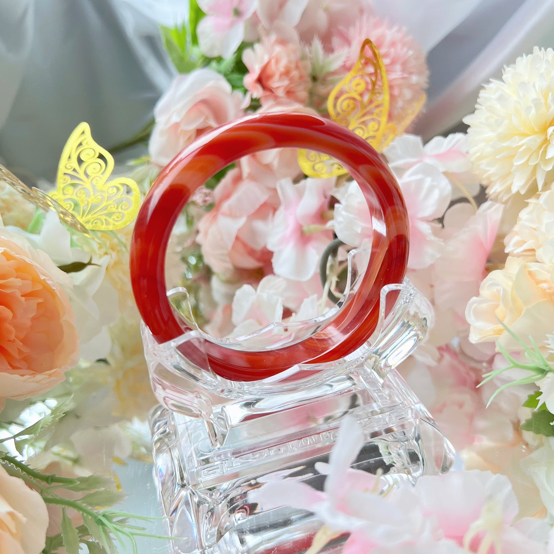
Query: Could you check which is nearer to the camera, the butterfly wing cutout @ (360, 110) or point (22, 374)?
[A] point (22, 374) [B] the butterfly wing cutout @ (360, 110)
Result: A
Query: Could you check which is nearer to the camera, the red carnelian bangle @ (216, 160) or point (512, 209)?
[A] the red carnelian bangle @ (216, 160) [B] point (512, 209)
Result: A
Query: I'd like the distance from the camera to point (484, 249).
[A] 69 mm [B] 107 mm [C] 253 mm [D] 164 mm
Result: C
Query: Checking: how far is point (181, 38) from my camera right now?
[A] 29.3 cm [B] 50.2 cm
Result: A
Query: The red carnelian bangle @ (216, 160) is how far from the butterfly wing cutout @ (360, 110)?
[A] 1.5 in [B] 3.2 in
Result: B
